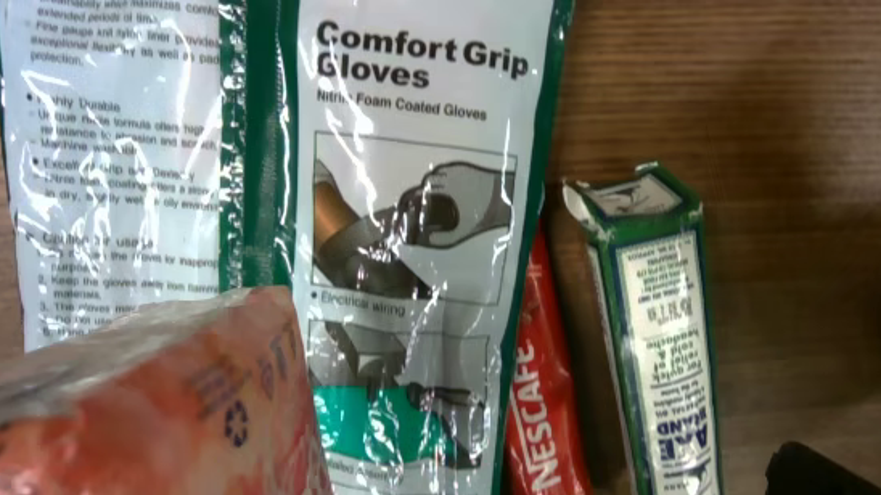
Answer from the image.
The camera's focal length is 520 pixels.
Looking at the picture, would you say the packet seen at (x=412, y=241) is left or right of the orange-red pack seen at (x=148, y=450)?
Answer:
right
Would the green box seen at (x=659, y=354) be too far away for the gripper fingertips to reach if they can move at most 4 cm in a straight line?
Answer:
yes
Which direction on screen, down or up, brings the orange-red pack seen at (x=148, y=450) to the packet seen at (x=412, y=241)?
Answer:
up
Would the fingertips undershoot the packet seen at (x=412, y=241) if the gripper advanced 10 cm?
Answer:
no
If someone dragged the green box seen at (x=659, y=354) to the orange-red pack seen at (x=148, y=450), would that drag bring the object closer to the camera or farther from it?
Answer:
closer
